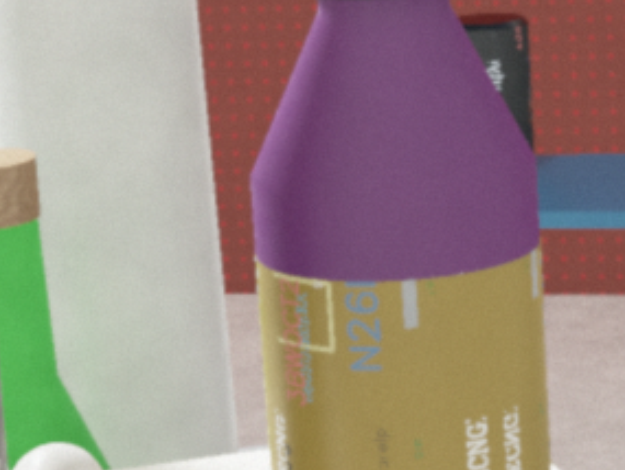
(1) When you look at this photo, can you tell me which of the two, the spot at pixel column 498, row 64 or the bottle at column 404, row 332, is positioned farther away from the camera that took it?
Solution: the spot at pixel column 498, row 64
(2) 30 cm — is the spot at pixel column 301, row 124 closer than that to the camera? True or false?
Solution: false
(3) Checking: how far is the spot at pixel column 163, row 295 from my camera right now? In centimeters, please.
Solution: ~86.5 cm
